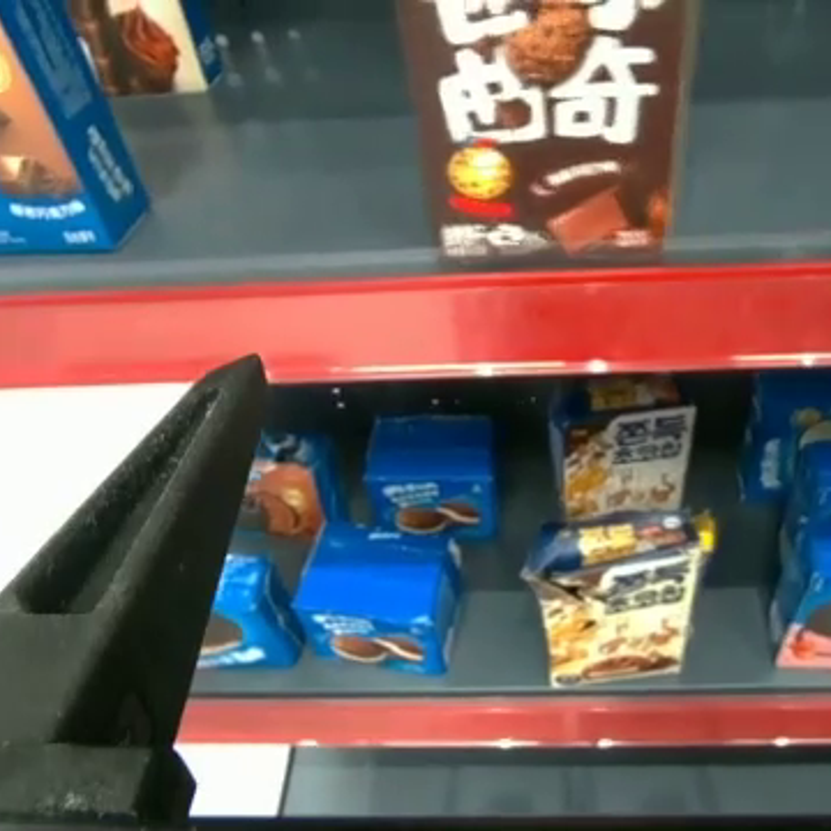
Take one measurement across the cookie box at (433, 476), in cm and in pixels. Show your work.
Real span ≈ 10.2 cm
Edges: (365, 476), (492, 476)
Apparent span = 492 − 365 = 127 px
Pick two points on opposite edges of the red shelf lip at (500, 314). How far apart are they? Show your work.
Real span ≈ 4.0 cm
Edges: (499, 274), (503, 376)
Apparent span = √((503 − 499)² + (376 − 274)²) = 102 px
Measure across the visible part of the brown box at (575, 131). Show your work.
Real span ≈ 8.8 cm
Edges: (421, 131), (682, 131)
Apparent span = 682 − 421 = 261 px
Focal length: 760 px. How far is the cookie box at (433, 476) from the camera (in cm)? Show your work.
Depth = focal length × real span / apparent span = 760 × 10.2 / 127 = 61.0 cm
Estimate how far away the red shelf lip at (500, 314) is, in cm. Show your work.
Depth = focal length × real span / apparent span = 760 × 4.0 / 102 = 29.8 cm
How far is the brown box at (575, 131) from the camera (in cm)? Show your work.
Depth = focal length × real span / apparent span = 760 × 8.8 / 261 = 25.6 cm
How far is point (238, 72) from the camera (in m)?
0.428
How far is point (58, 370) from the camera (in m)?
0.316
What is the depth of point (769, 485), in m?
0.658
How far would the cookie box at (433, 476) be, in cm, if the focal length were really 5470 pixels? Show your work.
Depth = focal length × real span / apparent span = 5470 × 10.2 / 127 = 439.3 cm
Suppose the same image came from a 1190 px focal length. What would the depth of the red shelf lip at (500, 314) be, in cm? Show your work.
Depth = focal length × real span / apparent span = 1190 × 4.0 / 102 = 46.7 cm
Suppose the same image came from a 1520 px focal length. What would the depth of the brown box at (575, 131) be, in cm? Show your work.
Depth = focal length × real span / apparent span = 1520 × 8.8 / 261 = 51.2 cm
